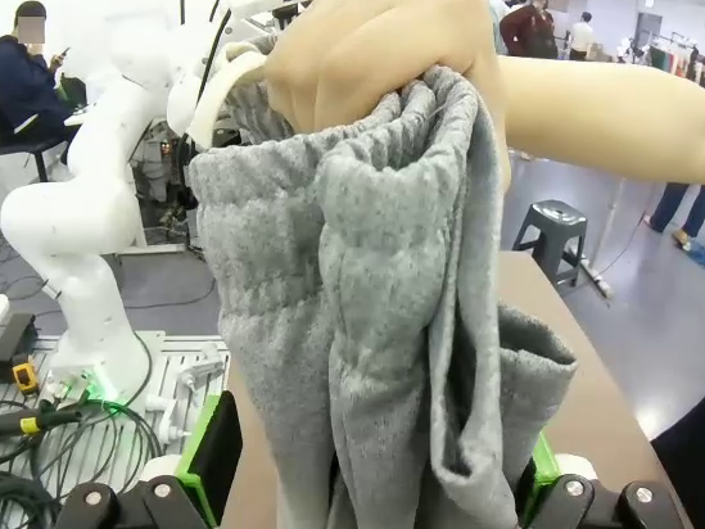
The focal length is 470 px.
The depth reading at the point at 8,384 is 73.7 centimeters.
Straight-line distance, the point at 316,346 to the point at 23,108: 305.4 centimeters.
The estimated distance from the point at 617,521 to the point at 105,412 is 81.5 centimeters.
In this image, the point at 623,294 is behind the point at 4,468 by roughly 171.4 centimeters.
